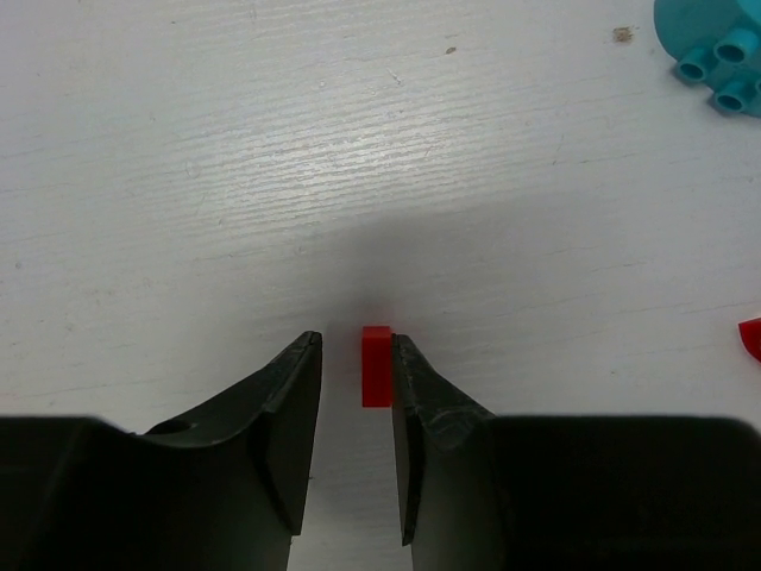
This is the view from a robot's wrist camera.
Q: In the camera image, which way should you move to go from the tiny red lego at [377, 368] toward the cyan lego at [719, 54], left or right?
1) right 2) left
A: 1
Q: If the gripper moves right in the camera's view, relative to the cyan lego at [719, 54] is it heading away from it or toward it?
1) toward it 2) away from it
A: 1
